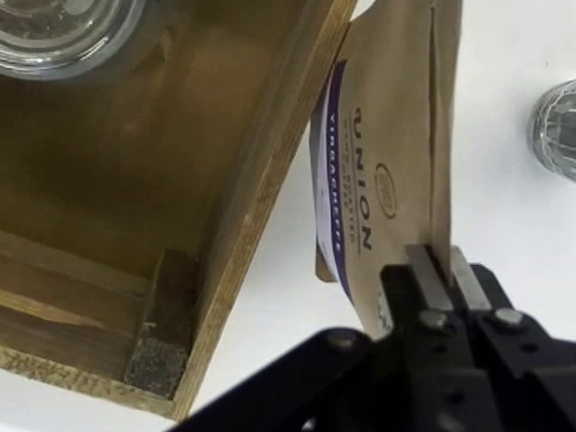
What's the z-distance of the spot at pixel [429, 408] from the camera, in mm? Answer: 92 mm or so.
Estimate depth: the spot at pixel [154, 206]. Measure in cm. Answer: It's 40.0 cm away.
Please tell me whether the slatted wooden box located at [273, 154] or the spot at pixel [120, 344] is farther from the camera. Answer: The spot at pixel [120, 344] is the farther one.
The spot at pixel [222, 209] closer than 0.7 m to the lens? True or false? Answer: True
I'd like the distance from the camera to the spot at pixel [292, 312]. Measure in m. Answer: The camera is 0.432 m from the spot at pixel [292, 312].
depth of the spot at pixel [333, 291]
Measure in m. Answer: Its depth is about 0.432 m.
